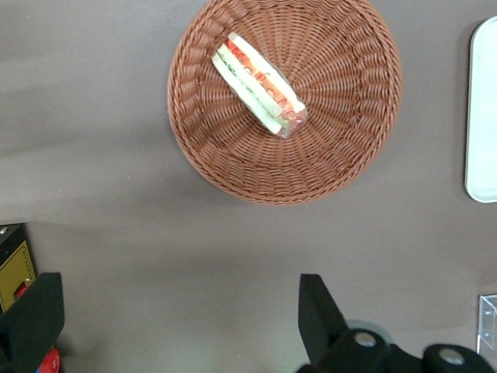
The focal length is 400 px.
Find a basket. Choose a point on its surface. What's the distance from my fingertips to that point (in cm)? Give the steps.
Where the fingertips would meet: pixel (184, 280), depth ≈ 16.3 cm
Basket: pixel (351, 84), depth ≈ 54.1 cm
Ahead = object depth - fingertip depth = 54.1 - 16.3 = 37.8 cm
Right of the fingertips ≈ 19.7 cm
Down from the fingertips ≈ -14.3 cm
Distance = √(ahead² + right² + down²) = √(37.8² + 19.7² + (-14.3)²) = 45.0 cm
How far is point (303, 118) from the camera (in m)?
0.440
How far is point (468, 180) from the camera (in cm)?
59.0
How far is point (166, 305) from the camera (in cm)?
64.5
